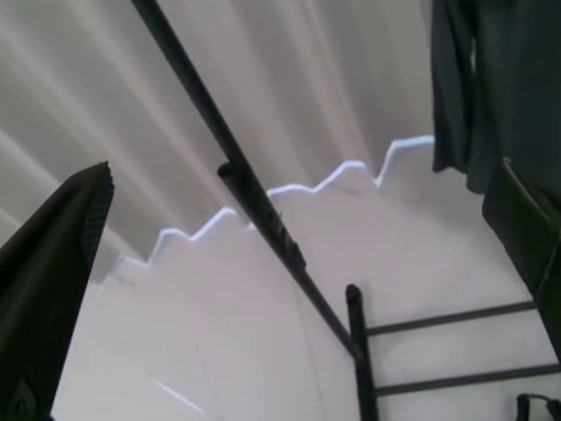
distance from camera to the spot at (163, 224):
1.54 m
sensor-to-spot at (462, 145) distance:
0.75 m
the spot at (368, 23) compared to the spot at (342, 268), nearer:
the spot at (368, 23)
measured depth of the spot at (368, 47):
1.20 m
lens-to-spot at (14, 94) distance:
1.09 m
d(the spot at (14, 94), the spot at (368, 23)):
0.83 m
